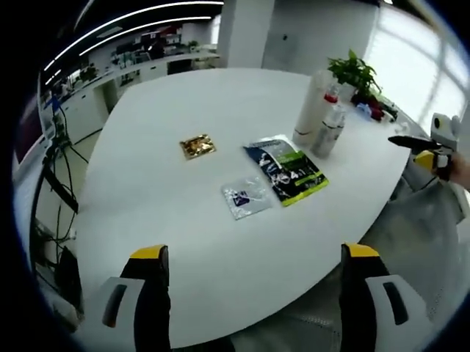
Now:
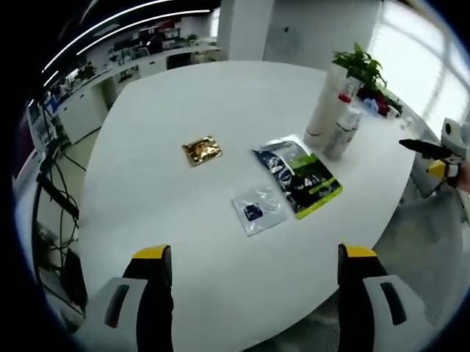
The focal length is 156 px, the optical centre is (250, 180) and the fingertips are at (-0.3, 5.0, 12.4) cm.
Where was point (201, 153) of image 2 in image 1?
[196, 148]
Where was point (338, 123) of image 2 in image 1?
[323, 122]
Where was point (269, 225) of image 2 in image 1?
[255, 210]
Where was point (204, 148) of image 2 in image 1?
[199, 144]
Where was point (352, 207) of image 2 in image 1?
[338, 200]
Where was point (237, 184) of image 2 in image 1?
[227, 175]
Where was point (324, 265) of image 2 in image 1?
[310, 252]
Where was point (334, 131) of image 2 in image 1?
[320, 129]
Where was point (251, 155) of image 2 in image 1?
[242, 150]
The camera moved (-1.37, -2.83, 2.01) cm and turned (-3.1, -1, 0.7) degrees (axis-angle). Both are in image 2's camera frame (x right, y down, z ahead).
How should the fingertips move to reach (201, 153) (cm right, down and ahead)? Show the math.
In image 1: (196, 148)
Lens distortion: small
With the camera's turn undone = (196, 148) rotated by (3.1, 1, -0.7) degrees = (198, 140)
Shift in y = 140 − 153 = -13 px
Pixels from centre = 140 − 180 = -40 px
Depth = (focal length × move down − pixels from centre × move ahead) ÷ shift = (156 × (-2.83) − (-40) × 2.01) ÷ (-13) = (-441.48 − (-80.4)) ÷ (-13) = -361.08 ÷ (-13) = 27.8 cm
Right of the camera ≈ -9.2 cm
Down from the camera ≈ -5.1 cm
Offset = (right, down, depth) − fingertips = (-9.2, -5.1, 27.8) − (-0.3, 5.0, 12.4) = (-8.9, -10.1, 15.4) cm
Would closing now pinch that exact spot? no
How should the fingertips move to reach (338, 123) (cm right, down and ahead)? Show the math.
In image 1: (323, 122)
Lens distortion: noticeable, but triangulation still works here
With the camera's turn undone = (323, 122) rotated by (3.1, 1, -0.7) degrees = (327, 111)
Shift in y = 111 − 123 = -12 px
Pixels from centre = 111 − 180 = -69 px
Depth = (focal length × move down − pixels from centre × move ahead) ÷ shift = (156 × (-2.83) − (-69) × 2.01) ÷ (-12) = (-441.48 − (-138.69)) ÷ (-12) = -302.79 ÷ (-12) = 25.2 cm
Right of the camera ≈ 16.9 cm
Down from the camera ≈ -11.1 cm
Offset = (right, down, depth) − fingertips = (16.9, -11.1, 25.2) − (-0.3, 5.0, 12.4) = (17.2, -16.1, 12.8) cm
Would closing now pinch that exact spot? no
